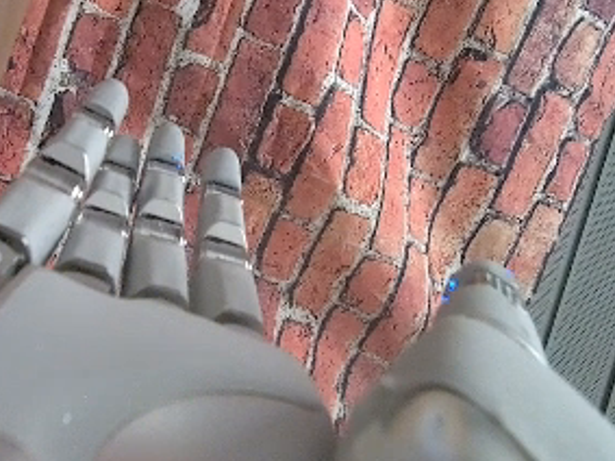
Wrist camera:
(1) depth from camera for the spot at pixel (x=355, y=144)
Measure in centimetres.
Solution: 69.6 cm.
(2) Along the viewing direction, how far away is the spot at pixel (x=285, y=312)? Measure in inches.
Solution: 30.2 in.
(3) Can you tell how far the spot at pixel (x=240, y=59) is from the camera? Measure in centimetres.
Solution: 61.1 cm.
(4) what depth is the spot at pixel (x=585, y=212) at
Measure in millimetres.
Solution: 1617 mm.
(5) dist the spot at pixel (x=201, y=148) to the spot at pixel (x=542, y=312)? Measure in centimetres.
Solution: 130.4 cm.
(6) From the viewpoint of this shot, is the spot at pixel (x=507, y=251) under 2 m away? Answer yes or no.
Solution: Yes.
